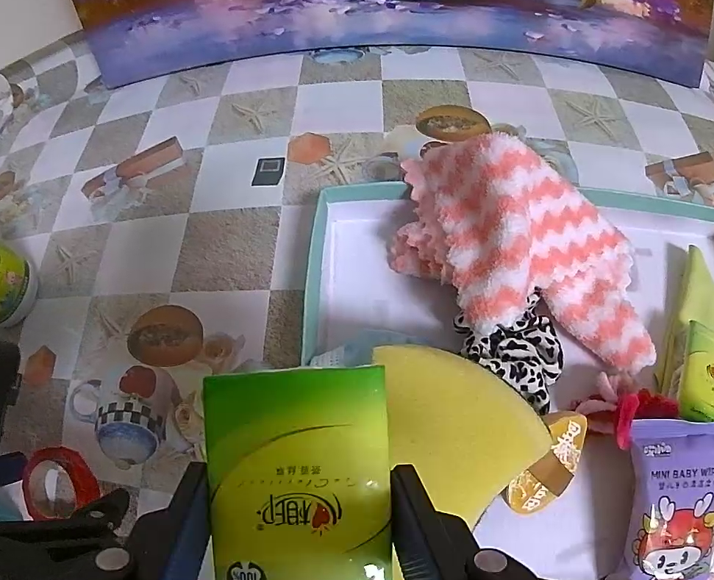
What's the distance from my viewpoint to the green tissue pack at column 299, row 484? Round it. Reply in plain English. Answer: The depth of the green tissue pack at column 299, row 484 is 4 inches.
Compute the norm of the vector from the yellow sponge at column 457, row 425 to the green tissue pack at column 299, row 484. Round it. Reply in plain English. Answer: distance from the yellow sponge at column 457, row 425 to the green tissue pack at column 299, row 484 is roughly 3 inches
Let me know the depth of the pink-and-white fuzzy cloth at column 516, row 249. Round it. Reply in plain English. Answer: The distance between the lens and the pink-and-white fuzzy cloth at column 516, row 249 is 7 inches.
the depth at the leopard-print scrunchie at column 512, row 352? Round it. Reply in plain English. Answer: In this image, the depth of the leopard-print scrunchie at column 512, row 352 is roughly 8 inches.
How far from the camera would you say the teal tray at column 314, row 249 is? Round it. Reply in plain English. Answer: The distance from the camera to the teal tray at column 314, row 249 is 9 inches.
Which object, the yellow sponge at column 457, row 425 or pixel column 326, row 151, has more distance to the camera? Reply in plain English. Answer: Comparing pixel column 326, row 151 and the yellow sponge at column 457, row 425, the more distant object is pixel column 326, row 151.
Pixel column 219, row 295 or pixel column 537, row 278: which one is farther away from the camera? Reply in plain English. Answer: From the camera's viewpoint, the farther of pixel column 219, row 295 and pixel column 537, row 278 is pixel column 219, row 295.
distance from camera to pixel column 106, row 142? Round it. Reply in plain English. Answer: Pixel column 106, row 142 lies at roughly 14 inches from the camera.
